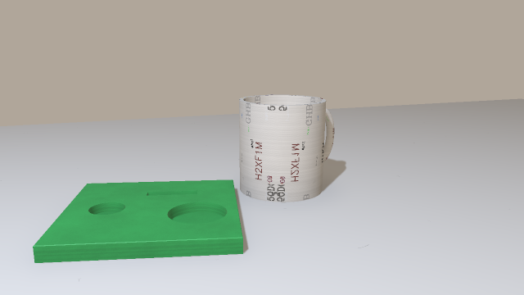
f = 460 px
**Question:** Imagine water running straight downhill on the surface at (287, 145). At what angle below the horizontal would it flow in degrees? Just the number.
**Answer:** 90

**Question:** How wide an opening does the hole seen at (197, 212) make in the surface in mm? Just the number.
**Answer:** 55

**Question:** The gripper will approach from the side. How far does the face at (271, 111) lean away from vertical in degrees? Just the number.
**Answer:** 0

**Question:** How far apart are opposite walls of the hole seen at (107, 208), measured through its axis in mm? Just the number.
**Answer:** 33

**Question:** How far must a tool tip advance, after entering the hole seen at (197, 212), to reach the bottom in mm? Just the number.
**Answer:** 10

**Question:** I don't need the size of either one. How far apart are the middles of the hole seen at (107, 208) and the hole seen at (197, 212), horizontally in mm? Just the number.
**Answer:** 87

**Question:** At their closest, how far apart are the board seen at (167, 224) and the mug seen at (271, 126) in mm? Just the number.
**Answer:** 9

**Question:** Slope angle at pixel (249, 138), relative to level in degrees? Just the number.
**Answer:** 90

